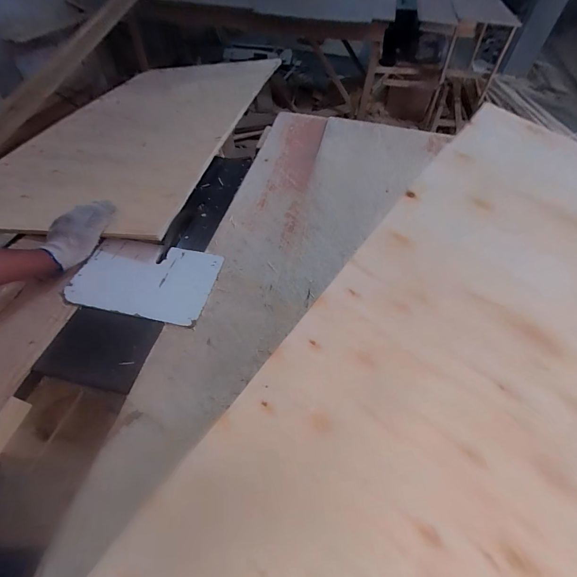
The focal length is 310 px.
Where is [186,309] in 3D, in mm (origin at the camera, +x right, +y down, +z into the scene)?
(-177, 36, 541)

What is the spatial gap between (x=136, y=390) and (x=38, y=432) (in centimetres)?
110.3

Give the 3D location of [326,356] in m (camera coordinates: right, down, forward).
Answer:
(0.047, 0.083, 0.385)

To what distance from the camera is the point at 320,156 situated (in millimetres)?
872

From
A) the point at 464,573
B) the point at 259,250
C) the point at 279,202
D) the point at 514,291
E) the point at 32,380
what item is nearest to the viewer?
the point at 464,573

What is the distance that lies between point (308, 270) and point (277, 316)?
0.400 feet

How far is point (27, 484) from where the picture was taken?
3.431 ft

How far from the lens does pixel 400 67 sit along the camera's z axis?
7.694 ft

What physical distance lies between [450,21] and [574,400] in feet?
7.97

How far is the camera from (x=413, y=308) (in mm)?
409

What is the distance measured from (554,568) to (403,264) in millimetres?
341

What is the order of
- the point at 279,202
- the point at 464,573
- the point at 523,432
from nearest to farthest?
the point at 464,573
the point at 523,432
the point at 279,202

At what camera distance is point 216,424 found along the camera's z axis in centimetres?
36.9

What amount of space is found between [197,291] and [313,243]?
0.26m

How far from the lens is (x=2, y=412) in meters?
0.43

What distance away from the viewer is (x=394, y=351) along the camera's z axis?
385mm

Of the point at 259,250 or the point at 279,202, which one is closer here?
the point at 259,250

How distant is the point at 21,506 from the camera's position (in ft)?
3.27

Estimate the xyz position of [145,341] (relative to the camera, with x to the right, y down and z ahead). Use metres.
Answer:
(-0.230, 0.084, 0.502)

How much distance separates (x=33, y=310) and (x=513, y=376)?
2.372 feet

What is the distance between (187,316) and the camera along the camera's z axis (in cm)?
53.3

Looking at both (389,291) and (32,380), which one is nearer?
(389,291)

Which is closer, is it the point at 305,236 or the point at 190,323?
the point at 190,323
